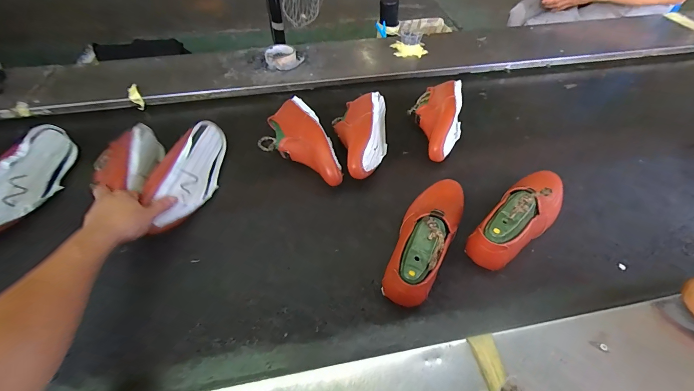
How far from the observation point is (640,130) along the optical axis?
78.9 cm

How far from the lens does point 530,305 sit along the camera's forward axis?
512 mm

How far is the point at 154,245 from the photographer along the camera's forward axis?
0.549 m

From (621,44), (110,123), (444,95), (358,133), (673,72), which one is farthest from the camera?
(621,44)

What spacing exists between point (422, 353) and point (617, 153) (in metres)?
0.676

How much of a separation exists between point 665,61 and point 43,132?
178.6 cm

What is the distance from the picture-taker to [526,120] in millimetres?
815

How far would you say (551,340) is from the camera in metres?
0.443

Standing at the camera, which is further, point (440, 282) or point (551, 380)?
point (440, 282)

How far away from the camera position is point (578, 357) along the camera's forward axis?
42.8 centimetres

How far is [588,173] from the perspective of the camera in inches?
27.46

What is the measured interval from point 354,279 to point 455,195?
24.3 cm

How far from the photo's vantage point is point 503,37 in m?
1.031

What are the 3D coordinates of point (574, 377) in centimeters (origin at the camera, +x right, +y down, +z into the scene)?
(29.1, 23.2, 41.2)

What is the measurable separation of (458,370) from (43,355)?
1.602 feet

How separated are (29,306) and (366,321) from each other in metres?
0.420

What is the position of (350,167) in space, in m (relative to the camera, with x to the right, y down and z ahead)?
(0.007, -0.054, 0.628)

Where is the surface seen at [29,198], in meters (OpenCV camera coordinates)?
(-0.624, 0.006, 0.636)

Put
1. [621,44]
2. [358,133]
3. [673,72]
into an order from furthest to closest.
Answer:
1. [621,44]
2. [673,72]
3. [358,133]

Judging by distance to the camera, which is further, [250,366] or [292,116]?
[292,116]

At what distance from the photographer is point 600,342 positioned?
0.440 meters

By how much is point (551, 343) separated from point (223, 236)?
53.8 centimetres

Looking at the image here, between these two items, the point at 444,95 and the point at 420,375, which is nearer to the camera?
the point at 420,375
